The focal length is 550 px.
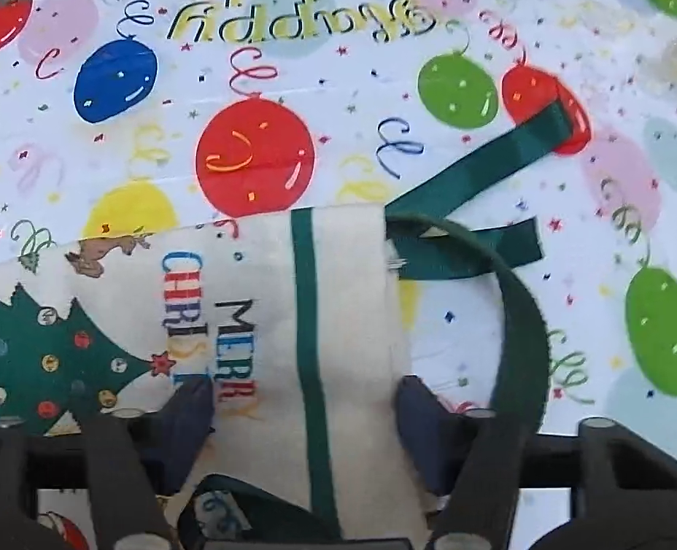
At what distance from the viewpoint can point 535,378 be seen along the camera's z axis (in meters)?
0.17

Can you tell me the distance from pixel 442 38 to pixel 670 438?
0.19 m

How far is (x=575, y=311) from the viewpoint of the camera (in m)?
0.18

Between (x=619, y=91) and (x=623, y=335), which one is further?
(x=619, y=91)

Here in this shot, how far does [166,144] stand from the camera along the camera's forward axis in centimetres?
19.1

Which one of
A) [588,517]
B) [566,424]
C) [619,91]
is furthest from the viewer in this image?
[619,91]

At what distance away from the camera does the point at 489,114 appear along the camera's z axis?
20.7 cm

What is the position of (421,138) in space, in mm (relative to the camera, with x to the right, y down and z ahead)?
(32, -51, 200)

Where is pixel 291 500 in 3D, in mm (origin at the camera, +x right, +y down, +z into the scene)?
(-11, 58, 132)

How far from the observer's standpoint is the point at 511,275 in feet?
0.58

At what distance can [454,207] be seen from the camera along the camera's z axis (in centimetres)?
18.9

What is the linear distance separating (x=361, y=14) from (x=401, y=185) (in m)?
0.09

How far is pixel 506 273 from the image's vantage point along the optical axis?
0.18 meters

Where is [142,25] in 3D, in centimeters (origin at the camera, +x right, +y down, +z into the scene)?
(-8.6, -11.0, 21.2)

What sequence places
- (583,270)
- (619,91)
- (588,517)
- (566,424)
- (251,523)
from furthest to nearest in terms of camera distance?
(619,91) → (583,270) → (566,424) → (251,523) → (588,517)

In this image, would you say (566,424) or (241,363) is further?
(566,424)

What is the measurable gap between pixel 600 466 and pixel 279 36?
20.1 cm

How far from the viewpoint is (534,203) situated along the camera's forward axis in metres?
0.19

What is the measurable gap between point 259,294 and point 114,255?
0.142 feet

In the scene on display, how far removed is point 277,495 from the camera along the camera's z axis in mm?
132

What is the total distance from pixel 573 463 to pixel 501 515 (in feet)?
0.08

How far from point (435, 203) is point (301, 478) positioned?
10.5 cm

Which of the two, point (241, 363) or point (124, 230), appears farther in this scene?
point (124, 230)
